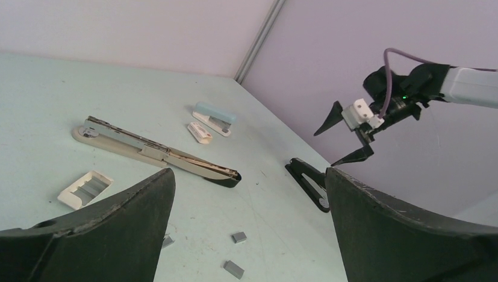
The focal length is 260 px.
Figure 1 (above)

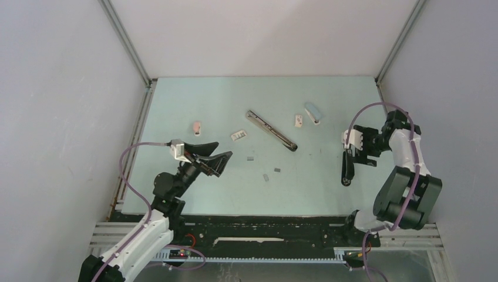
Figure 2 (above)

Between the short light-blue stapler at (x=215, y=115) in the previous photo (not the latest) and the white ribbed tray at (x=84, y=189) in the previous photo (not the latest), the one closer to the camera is the white ribbed tray.
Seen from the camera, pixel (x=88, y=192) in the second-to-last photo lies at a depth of 14 inches.
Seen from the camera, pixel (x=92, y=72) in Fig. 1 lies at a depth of 23 inches.
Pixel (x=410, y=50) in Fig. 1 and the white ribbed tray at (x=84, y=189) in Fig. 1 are 32 inches apart.
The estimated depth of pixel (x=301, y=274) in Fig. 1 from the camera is 16 inches.
